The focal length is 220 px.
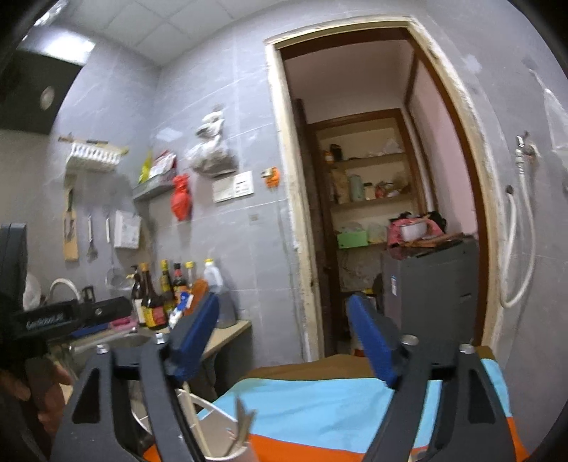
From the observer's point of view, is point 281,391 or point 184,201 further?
point 184,201

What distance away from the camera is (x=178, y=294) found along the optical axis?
32.55 inches

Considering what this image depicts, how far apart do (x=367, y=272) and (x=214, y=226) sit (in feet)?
4.789

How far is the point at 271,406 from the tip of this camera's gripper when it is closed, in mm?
293

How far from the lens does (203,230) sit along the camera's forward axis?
849 mm

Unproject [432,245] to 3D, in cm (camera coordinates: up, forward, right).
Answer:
(-3.9, 93.2, 77.5)

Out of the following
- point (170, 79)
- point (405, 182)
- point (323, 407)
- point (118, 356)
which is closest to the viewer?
point (118, 356)

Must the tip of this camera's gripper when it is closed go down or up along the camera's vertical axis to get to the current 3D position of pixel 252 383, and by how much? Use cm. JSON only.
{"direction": "down", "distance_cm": 25.1}

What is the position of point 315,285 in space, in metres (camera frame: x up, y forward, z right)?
(-0.168, 0.743, 0.119)

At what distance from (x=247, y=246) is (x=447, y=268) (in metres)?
0.944

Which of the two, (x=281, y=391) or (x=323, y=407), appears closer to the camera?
(x=323, y=407)

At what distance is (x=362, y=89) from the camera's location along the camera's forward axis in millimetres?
1677

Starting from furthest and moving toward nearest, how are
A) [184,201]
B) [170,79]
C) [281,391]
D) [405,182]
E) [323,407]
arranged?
1. [405,182]
2. [170,79]
3. [184,201]
4. [281,391]
5. [323,407]

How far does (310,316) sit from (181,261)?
604mm

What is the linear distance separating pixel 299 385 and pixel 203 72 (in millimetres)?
1336

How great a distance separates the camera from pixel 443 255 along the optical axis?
0.846 m

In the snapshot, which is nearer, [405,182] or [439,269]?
[439,269]

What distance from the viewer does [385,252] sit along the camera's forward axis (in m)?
1.308

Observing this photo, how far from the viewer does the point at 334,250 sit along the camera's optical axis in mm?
1825

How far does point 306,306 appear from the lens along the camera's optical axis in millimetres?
723

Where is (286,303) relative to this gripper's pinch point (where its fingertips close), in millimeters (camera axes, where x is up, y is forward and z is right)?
(-193, 606, 16)

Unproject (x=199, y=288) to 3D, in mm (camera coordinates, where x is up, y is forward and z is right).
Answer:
(-184, 734, -297)

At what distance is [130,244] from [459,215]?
179.4 centimetres

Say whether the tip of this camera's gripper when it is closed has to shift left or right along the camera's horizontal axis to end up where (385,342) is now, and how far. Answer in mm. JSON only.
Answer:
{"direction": "right", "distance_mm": 42}

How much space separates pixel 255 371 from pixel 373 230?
171.8 centimetres

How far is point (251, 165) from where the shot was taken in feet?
2.511

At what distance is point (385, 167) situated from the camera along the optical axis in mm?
1818
